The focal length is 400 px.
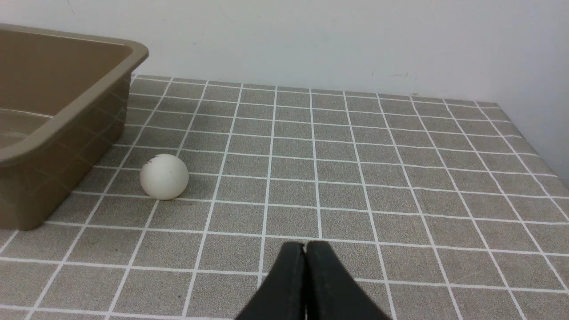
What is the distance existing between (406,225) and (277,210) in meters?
0.117

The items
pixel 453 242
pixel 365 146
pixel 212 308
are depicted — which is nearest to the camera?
pixel 212 308

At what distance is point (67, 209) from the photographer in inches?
13.48

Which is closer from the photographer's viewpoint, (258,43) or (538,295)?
(538,295)

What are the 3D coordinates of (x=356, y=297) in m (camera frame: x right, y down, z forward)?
(0.013, 0.027, 0.084)

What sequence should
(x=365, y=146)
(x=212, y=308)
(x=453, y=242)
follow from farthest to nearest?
(x=365, y=146) → (x=453, y=242) → (x=212, y=308)

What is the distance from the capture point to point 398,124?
0.510 m

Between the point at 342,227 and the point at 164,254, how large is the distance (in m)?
0.149

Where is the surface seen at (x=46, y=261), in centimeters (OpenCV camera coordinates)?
(-18.2, 6.9, 29.8)

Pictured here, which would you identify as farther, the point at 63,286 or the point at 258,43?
the point at 258,43

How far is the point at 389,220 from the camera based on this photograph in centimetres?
36.5

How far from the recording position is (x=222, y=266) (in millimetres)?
308

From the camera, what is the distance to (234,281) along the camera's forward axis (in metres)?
0.298

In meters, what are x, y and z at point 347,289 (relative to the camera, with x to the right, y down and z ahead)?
(0.012, 0.026, 0.087)

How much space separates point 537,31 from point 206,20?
1.404ft

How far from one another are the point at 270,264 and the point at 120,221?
132 mm

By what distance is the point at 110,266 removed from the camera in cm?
29.9

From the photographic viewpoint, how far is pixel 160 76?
0.560 metres

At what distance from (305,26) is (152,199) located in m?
0.300

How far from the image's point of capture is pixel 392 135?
48.6 centimetres

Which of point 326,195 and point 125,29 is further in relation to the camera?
point 125,29

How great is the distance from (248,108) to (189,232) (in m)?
0.221

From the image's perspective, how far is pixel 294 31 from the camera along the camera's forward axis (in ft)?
1.721
